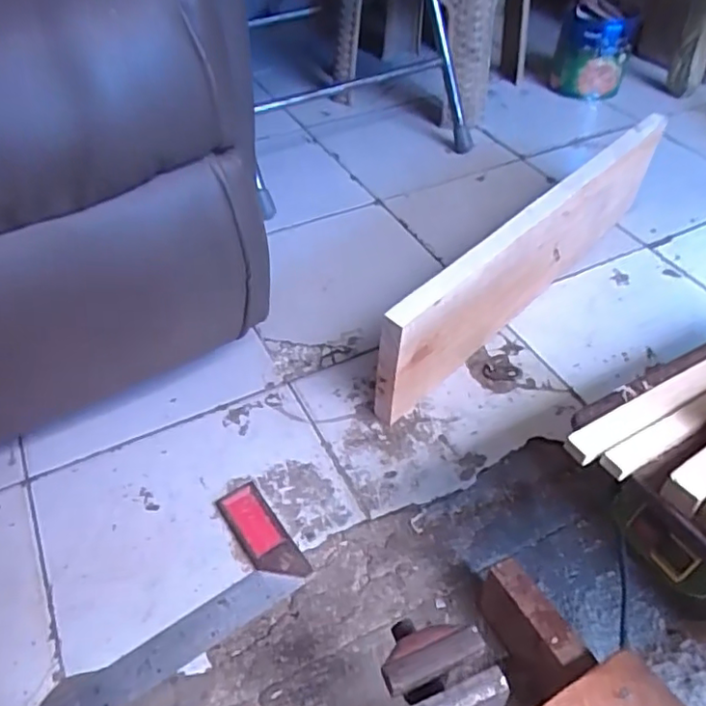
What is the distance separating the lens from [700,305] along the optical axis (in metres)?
0.84

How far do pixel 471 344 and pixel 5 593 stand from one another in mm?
545

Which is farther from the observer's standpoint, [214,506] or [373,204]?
[373,204]

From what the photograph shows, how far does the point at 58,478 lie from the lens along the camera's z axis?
25.26 inches

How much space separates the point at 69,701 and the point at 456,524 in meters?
0.38

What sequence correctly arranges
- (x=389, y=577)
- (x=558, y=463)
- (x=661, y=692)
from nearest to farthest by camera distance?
(x=661, y=692), (x=389, y=577), (x=558, y=463)

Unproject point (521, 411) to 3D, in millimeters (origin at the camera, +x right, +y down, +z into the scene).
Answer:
(196, 68, 708)

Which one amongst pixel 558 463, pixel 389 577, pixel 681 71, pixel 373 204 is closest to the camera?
pixel 389 577

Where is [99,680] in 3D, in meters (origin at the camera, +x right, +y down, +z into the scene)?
(-0.212, 0.274, 0.509)

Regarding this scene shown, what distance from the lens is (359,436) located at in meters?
0.68

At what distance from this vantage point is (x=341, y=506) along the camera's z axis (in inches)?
24.46

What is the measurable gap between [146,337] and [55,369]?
0.300 feet

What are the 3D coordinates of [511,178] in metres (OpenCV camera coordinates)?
(0.288, -0.317, 1.105)

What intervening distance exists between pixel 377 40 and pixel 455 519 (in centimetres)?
126.2

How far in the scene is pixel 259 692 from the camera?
0.51 metres

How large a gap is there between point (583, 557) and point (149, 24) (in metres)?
0.60

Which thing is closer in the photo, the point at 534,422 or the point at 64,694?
the point at 64,694

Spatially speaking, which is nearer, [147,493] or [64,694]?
[64,694]

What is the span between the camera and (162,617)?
54.5cm

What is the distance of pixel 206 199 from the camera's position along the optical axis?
21.70 inches

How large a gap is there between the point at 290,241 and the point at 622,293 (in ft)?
1.64

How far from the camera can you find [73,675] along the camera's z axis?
1.685 ft

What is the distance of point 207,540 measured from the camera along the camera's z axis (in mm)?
599
